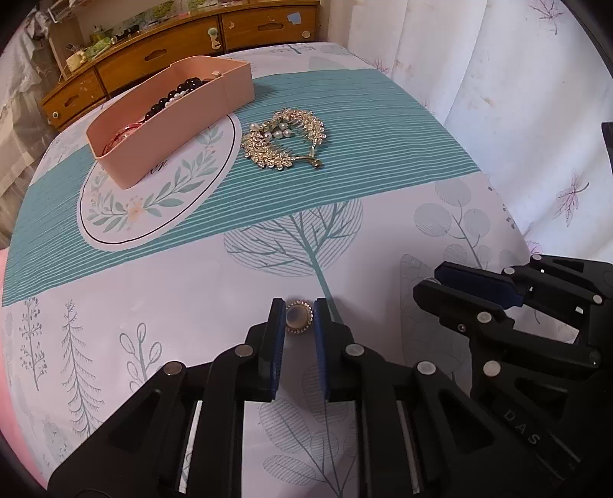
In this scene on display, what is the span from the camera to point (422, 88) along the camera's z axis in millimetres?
372

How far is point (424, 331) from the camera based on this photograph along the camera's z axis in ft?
0.410

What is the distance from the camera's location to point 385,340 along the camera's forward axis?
12.4cm

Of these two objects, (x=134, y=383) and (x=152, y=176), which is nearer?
(x=134, y=383)

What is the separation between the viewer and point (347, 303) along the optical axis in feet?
0.441

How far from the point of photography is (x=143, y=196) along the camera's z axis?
171mm

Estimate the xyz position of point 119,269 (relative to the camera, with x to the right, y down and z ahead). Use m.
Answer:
(-0.138, 0.022, 0.141)

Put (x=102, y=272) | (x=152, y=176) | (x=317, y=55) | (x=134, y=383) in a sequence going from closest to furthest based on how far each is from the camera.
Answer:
(x=134, y=383), (x=102, y=272), (x=152, y=176), (x=317, y=55)

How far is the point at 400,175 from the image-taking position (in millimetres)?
182

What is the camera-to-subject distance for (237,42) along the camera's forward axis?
23.00 inches

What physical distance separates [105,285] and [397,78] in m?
0.585

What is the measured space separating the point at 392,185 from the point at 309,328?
12.6 cm

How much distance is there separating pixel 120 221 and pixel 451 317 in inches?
9.64

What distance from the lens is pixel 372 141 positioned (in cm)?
20.1

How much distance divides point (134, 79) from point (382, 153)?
36.71 inches

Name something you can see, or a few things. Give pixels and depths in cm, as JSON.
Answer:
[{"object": "small round pale-stone brooch", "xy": [299, 317], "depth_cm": 12.9}, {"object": "pink tray", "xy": [215, 100], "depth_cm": 19.3}]

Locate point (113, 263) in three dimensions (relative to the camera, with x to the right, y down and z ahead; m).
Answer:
(-0.148, 0.018, 0.143)

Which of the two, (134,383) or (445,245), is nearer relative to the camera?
(134,383)
